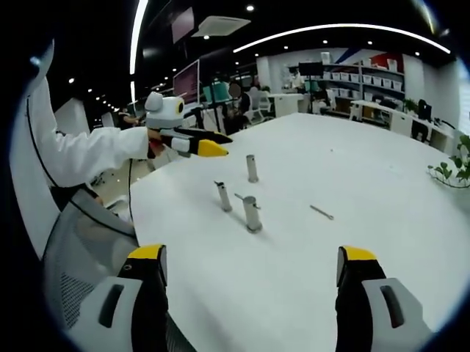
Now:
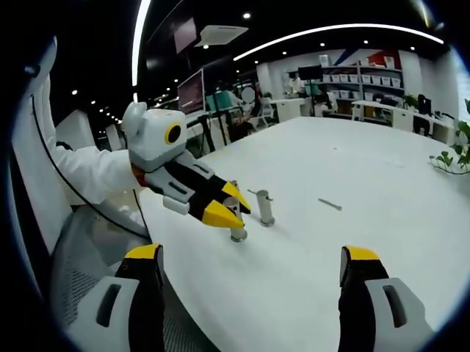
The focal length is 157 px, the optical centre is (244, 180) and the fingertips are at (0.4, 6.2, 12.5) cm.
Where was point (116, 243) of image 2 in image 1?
[103, 243]
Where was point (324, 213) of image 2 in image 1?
[315, 222]
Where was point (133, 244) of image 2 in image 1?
[120, 244]
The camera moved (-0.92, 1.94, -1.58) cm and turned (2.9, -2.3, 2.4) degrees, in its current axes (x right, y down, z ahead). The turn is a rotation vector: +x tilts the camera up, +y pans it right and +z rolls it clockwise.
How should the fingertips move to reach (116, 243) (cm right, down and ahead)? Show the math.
In image 1: (103, 243)
Lens distortion: too large to triangulate
Depth: about 20.3 cm
Right of the camera: about -24.2 cm
Down from the camera: about 11.9 cm
Offset = (right, down, depth) - fingertips = (-24.2, 11.9, 20.3) - (0.4, 6.2, 12.5) = (-24.6, 5.7, 7.8) cm
Between the fingers? no
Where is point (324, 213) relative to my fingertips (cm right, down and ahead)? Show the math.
In image 1: (315, 222)
Lens distortion: noticeable, but triangulation still works here
Without the rotation = (315, 222) rotated by (-2.9, 2.3, -2.4) degrees = (326, 228)
Shift in y = 228 - 213 = 15 px
Pixels from centre = 228 - 180 = 48 px
Depth = (focal length * move down - pixels from centre * move ahead) / shift = (157 * 1.94 - 48 * (-1.58)) / 15 = (304.58 - (-75.84)) / 15 = 380.42 / 15 = 25.4 cm
Right of the camera: about 14.6 cm
Down from the camera: about 6.1 cm
Offset = (right, down, depth) - fingertips = (14.6, 6.1, 25.4) - (0.4, 6.2, 12.5) = (14.2, -0.1, 12.9) cm
Between the fingers? no
